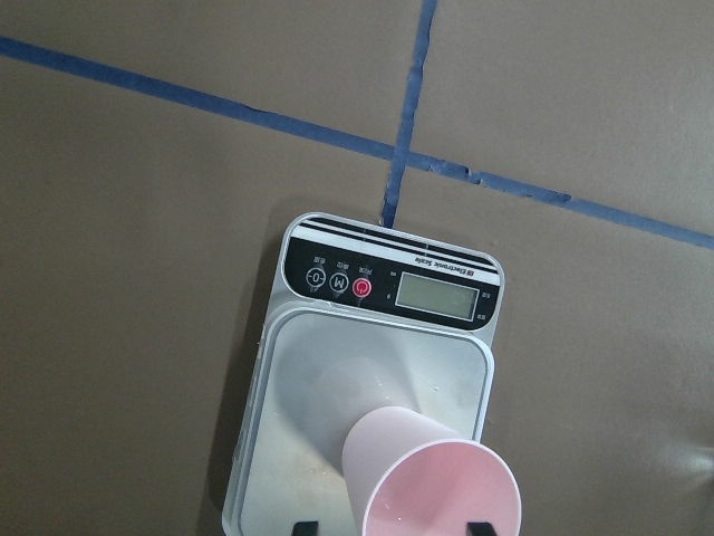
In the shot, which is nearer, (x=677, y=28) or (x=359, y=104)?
(x=359, y=104)

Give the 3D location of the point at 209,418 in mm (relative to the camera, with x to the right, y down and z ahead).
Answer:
(-92, 91, 321)

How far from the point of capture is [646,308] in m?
0.397

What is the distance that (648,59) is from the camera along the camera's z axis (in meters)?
0.383

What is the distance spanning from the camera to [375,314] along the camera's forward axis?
32.2 centimetres

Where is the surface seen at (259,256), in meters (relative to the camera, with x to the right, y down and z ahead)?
(-0.061, -0.009, 0.322)

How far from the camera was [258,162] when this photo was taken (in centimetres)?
31.8

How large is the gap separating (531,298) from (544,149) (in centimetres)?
10.6

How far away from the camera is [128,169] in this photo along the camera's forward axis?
0.986ft

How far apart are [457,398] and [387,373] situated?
5.0 cm

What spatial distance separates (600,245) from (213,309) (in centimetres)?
27.9

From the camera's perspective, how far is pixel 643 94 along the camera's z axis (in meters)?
0.383

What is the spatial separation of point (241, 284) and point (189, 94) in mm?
116

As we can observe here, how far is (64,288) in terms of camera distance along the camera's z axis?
29.6 centimetres

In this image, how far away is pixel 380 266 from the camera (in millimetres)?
322

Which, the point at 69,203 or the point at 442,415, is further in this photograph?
the point at 442,415

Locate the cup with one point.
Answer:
(430, 486)

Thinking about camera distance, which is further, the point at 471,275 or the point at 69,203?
the point at 471,275
